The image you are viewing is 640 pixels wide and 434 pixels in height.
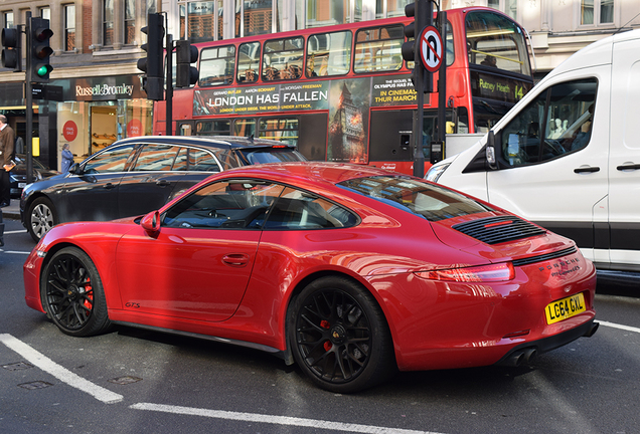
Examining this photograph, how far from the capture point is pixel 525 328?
388cm

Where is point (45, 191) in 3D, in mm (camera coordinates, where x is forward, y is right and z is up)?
(10734, -3910, 366)

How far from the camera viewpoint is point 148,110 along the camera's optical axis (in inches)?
1144

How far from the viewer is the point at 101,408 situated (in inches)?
158

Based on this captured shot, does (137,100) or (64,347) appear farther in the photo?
(137,100)

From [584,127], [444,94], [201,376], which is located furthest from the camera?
[444,94]

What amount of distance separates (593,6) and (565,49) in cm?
141

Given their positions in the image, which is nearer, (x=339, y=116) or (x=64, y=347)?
(x=64, y=347)

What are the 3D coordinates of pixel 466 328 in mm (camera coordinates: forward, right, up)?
(3826, 744, -565)

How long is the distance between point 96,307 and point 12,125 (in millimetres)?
31782

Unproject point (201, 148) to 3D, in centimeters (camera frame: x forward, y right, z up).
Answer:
(914, -144, 84)

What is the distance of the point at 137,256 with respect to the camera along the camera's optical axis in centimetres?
512

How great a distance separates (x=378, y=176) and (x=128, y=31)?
1140 inches

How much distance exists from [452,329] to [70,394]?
7.12 feet

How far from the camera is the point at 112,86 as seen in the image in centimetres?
3066

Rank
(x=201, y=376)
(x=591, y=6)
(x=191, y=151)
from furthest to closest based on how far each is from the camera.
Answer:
(x=591, y=6) > (x=191, y=151) > (x=201, y=376)

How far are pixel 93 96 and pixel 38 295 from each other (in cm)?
2706

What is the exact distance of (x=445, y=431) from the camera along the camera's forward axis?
3611 mm

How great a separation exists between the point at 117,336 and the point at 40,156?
28.9 m

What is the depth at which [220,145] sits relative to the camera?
9.01 metres

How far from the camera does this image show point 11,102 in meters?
33.4

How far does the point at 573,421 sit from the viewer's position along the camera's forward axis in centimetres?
374

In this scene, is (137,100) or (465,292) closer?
(465,292)
